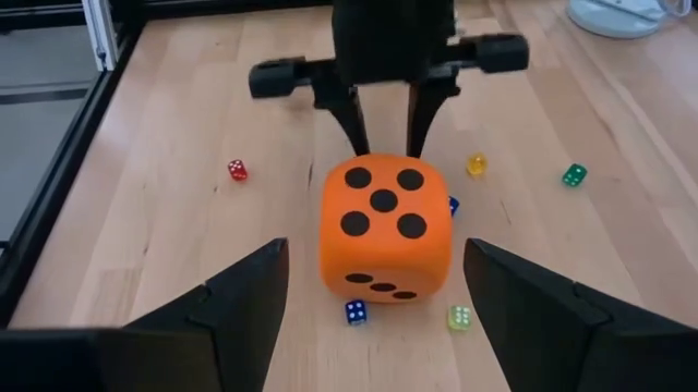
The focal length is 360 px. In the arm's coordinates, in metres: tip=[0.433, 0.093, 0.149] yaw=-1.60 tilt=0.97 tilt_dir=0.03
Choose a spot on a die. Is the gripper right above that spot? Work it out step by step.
Die: pixel (384, 228)
Where the gripper would land: (381, 356)
Offset right in the image ≈ 0.004 m
Offset up in the image ≈ 0.050 m
Image right, in the arm's axes = (cos(yaw), sin(yaw)) = (cos(-1.60), sin(-1.60)) = (-0.029, -1.000)
Image up, in the arm's axes = (-sin(yaw), cos(yaw)) = (1.000, -0.029)
Move = offset right × image right + offset up × image up = 0.004 × (-0.029, -1.000) + 0.050 × (1.000, -0.029) = (0.050, -0.005) m
Target = tip + move = (0.433, 0.093) + (0.050, -0.005) = (0.483, 0.088) m
Distance to move = √(0.050² + (-0.005)²) = 0.050 m
Lined up (within 0.02 m)? 0.050 ≥ 0.02, so no
